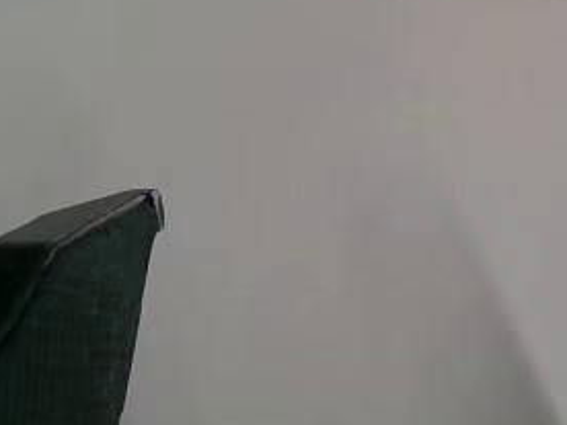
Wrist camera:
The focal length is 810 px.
Could you estimate how much farther pixel (132, 321) is from the camera than pixel (23, 294)? -> Pixel (132, 321) is more remote from the camera than pixel (23, 294) by 0.026 meters.
How far away does pixel (381, 288) sit from the point where this was shot? -> As far as I can tell, pixel (381, 288) is 0.154 meters from the camera.
Which one is more in the foreground, pixel (74, 214) or pixel (418, 331)? -> Of pixel (74, 214) and pixel (418, 331), the lower depth value goes to pixel (74, 214).
